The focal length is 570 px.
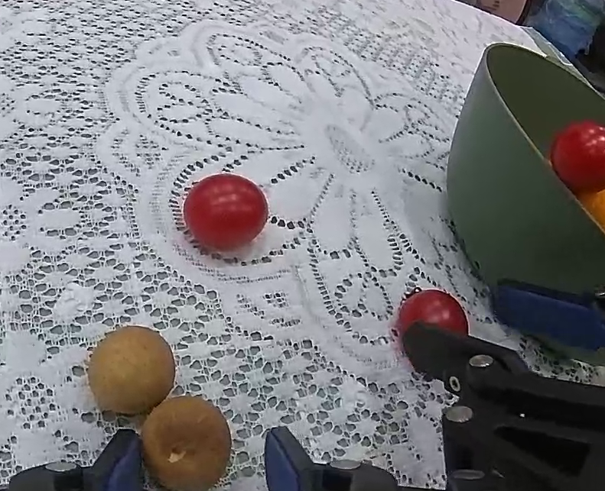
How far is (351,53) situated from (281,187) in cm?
18.3

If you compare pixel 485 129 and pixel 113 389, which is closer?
pixel 113 389

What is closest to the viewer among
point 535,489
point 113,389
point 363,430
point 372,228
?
point 535,489

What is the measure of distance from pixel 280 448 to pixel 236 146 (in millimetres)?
177

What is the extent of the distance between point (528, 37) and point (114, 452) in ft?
2.471

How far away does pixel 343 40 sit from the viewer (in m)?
0.412

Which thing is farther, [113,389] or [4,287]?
[4,287]

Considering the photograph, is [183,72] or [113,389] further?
[183,72]

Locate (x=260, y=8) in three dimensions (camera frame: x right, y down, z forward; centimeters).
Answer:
(-2.5, -17.5, 39.3)

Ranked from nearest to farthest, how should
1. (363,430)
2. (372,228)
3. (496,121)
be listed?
1. (363,430)
2. (496,121)
3. (372,228)

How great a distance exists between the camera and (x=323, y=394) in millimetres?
205

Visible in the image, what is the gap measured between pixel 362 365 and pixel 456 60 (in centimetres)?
36.6

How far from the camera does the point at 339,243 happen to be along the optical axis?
25.9 centimetres

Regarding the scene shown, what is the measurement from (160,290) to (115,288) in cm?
1.7

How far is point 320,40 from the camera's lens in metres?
0.395

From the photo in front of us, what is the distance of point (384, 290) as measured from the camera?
251 mm

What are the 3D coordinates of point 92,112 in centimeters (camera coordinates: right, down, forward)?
(-9.6, -6.4, 25.0)

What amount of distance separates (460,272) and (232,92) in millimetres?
154

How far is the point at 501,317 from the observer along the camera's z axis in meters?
0.211

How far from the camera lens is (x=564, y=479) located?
10.3cm

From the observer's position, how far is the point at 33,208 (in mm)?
201

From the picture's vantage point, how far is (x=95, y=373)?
0.508ft

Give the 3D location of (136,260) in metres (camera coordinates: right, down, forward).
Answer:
(-0.062, 0.005, 0.207)
